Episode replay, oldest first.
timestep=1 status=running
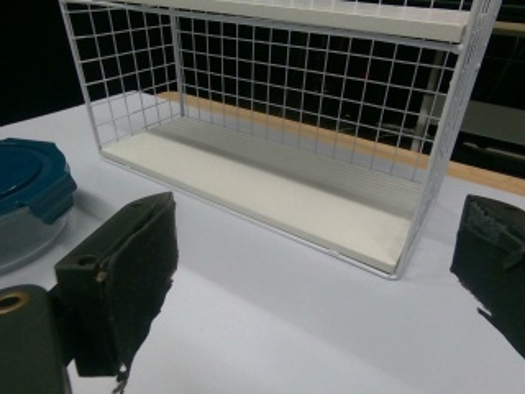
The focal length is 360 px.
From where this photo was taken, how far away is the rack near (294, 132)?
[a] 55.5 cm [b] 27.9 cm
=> a
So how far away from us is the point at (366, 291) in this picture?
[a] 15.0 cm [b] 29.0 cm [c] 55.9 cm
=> b
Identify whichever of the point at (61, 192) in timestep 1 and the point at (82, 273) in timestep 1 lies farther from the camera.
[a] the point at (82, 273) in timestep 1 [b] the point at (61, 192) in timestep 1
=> b
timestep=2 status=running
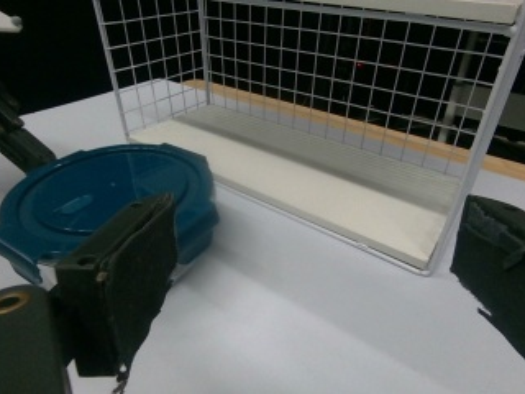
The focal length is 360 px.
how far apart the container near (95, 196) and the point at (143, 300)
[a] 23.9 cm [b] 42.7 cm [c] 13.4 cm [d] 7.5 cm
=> a
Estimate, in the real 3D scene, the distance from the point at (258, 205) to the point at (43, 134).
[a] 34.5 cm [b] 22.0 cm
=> a
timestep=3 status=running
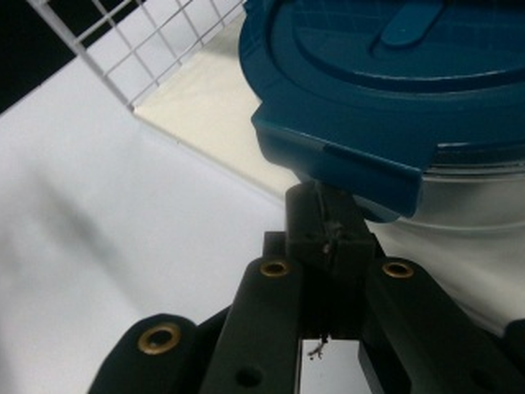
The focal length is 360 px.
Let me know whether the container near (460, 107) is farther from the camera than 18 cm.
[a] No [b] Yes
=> a
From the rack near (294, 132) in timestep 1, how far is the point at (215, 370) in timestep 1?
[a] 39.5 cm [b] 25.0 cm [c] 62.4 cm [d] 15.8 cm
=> a
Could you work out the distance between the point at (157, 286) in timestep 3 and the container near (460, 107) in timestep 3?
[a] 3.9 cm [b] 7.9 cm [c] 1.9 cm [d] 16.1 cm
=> d
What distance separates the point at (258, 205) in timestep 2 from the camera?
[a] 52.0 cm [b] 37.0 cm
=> b
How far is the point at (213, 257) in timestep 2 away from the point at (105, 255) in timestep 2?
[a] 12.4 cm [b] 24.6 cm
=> b
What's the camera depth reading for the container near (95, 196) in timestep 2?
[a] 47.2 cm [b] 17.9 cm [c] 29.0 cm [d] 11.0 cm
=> c
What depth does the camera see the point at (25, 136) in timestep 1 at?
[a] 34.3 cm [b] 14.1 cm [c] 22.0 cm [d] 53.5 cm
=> d
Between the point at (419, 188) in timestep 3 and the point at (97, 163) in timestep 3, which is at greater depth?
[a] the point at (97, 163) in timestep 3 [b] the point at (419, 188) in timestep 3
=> a
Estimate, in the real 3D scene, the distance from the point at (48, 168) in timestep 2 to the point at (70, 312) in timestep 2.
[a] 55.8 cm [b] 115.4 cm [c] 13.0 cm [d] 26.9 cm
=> d
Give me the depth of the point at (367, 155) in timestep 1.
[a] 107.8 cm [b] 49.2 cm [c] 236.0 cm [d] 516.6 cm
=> b
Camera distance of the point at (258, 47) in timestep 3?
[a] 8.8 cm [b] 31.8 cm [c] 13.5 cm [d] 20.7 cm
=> c
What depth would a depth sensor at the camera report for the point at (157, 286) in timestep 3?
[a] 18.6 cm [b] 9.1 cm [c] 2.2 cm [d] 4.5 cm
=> a
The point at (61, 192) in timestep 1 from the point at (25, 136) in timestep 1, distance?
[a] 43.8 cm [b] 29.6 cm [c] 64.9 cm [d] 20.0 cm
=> b
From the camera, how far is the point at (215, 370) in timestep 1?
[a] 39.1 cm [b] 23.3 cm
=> b
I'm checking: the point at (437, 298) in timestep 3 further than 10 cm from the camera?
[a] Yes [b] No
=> b
